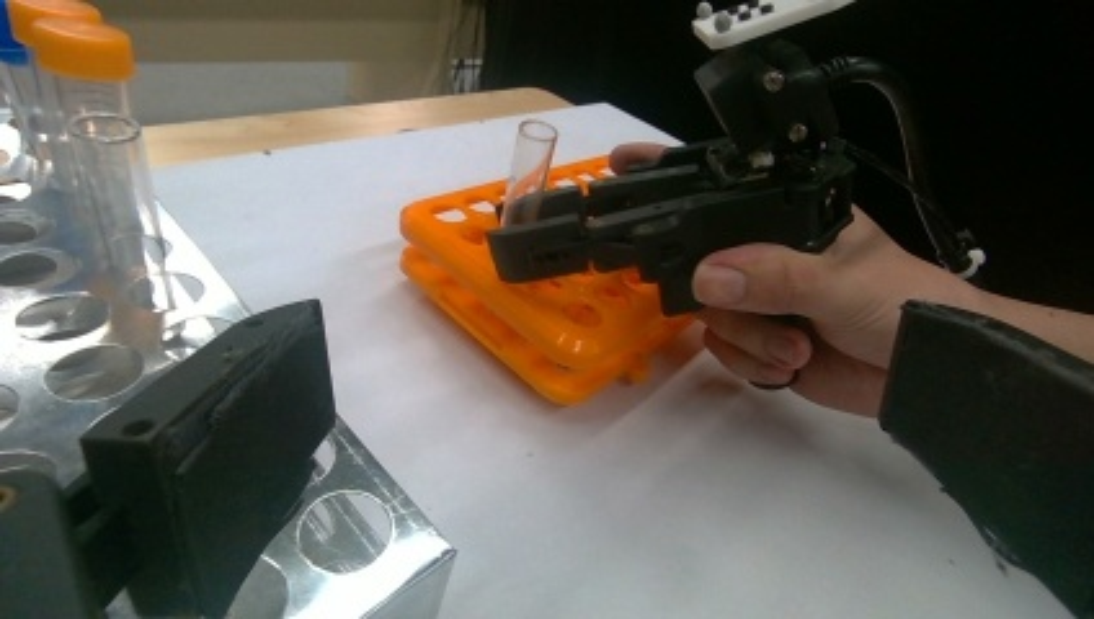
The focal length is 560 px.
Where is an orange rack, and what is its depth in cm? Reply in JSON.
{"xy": [576, 328], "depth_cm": 22.9}
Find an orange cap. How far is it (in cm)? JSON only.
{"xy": [81, 47], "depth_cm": 14.7}
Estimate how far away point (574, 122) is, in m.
0.568
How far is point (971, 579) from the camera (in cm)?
23.9
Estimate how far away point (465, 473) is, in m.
0.221
